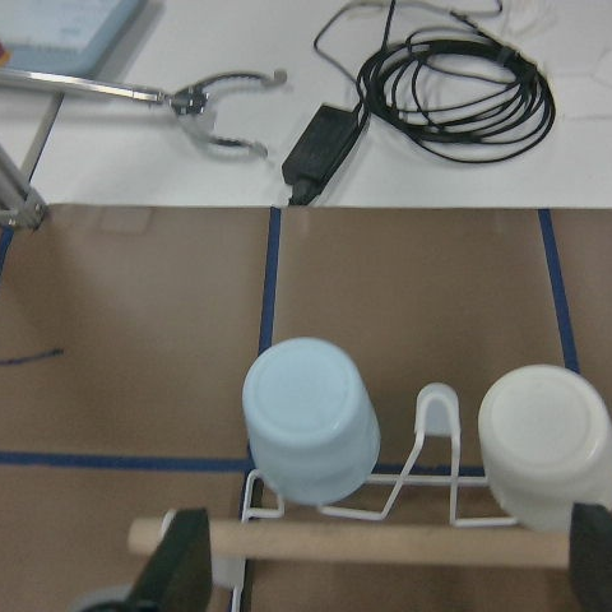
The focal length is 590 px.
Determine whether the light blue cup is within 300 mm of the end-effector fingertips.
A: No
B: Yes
B: Yes
